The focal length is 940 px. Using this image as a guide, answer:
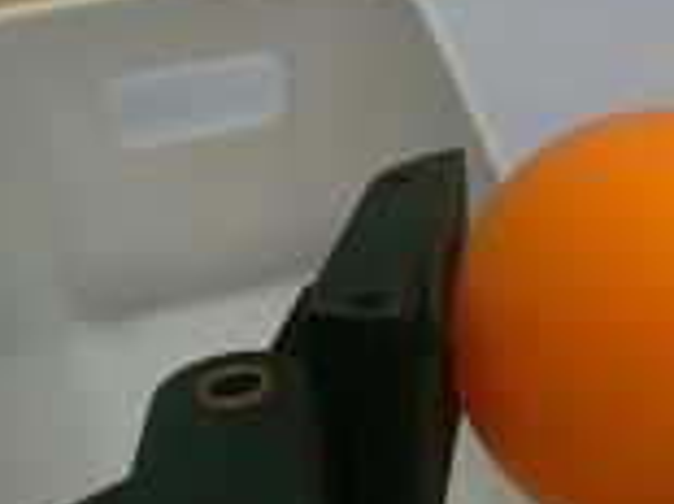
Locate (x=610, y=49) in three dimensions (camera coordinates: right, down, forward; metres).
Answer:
(0.098, -0.073, 0.325)

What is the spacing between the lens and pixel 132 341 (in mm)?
267

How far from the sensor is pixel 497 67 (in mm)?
324

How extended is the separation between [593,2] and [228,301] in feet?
0.580

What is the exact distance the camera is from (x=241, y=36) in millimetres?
217

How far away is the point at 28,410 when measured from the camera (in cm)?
21.6

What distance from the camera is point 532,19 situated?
13.22 inches

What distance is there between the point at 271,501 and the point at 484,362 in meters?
0.029

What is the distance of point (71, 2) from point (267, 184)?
0.069 meters

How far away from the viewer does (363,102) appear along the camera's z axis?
234mm

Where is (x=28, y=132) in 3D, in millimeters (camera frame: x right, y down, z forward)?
(-64, -26, 222)

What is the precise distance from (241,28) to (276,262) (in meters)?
0.077

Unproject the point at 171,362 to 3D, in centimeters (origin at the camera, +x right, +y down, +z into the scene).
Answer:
(-4.1, 2.9, 26.3)

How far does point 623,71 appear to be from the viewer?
0.320 metres

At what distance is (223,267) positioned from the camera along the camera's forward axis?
26.8 centimetres

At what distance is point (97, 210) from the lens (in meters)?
0.246
